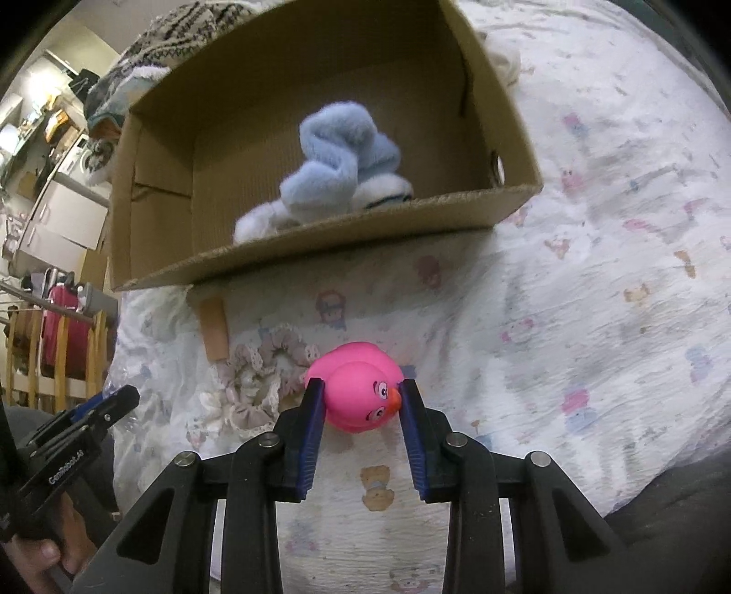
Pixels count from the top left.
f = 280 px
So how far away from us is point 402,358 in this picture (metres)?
0.163
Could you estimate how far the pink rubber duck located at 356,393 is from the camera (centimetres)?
10.3
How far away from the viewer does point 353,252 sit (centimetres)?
19.1
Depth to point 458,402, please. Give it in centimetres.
14.2
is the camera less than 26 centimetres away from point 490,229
yes
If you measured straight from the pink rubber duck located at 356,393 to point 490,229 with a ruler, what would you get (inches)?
5.7
